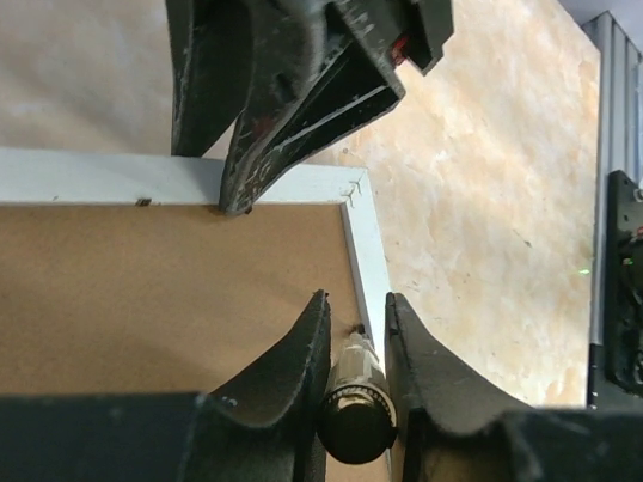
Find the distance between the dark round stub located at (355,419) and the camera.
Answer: It's 10cm away.
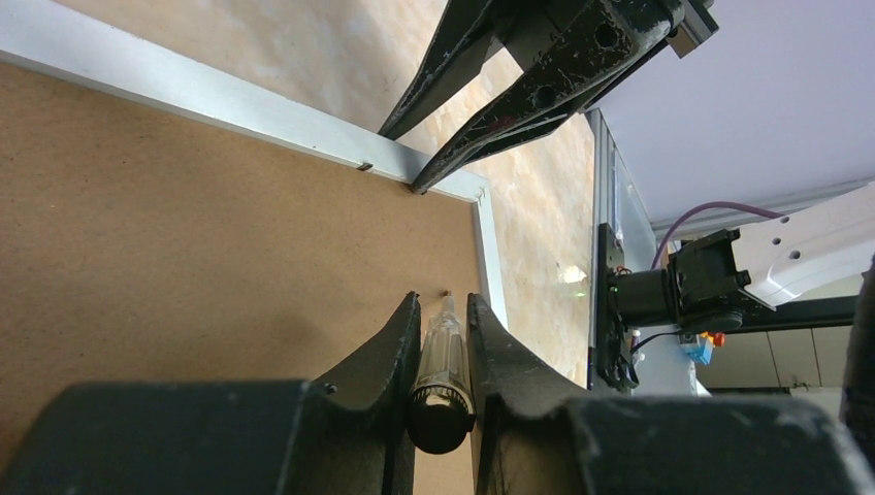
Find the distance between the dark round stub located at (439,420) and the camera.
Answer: It's 9cm away.
